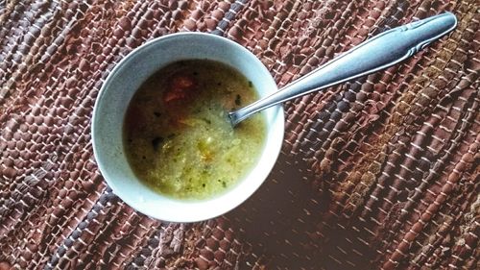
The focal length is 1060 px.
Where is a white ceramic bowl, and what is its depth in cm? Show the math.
Location: (119, 106)
Opposite edges: (131, 206), (223, 38)
Span in pixels = sqrt((223 - 131)^2 + (206 - 38)^2) = 192 px
Real span: about 12.2 cm
Distance from the camera = focal length * real span / span in pixels = 1060 * 12.2 / 192 = 67.4 cm
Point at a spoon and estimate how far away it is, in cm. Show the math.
Location: (359, 61)
Opposite edges: (228, 118), (455, 18)
Span in pixels = sqrt((455 - 228)^2 + (118 - 18)^2) = 248 px
Real span: about 15.6 cm
Distance from the camera = focal length * real span / span in pixels = 1060 * 15.6 / 248 = 66.7 cm
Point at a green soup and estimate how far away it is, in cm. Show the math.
Location: (192, 130)
Opposite edges: (154, 189), (231, 68)
Span in pixels = sqrt((231 - 154)^2 + (189 - 68)^2) = 143 px
Real span: about 9.4 cm
Distance from the camera = focal length * real span / span in pixels = 1060 * 9.4 / 143 = 69.7 cm
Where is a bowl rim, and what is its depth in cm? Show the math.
Location: (109, 82)
Opposite edges: (92, 137), (282, 110)
Span in pixels = sqrt((282 - 92)^2 + (137 - 110)^2) = 192 px
Real span: about 12.1 cm
Distance from the camera = focal length * real span / span in pixels = 1060 * 12.1 / 192 = 66.8 cm
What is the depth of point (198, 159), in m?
0.682
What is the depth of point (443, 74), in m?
0.697
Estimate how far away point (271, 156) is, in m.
0.663
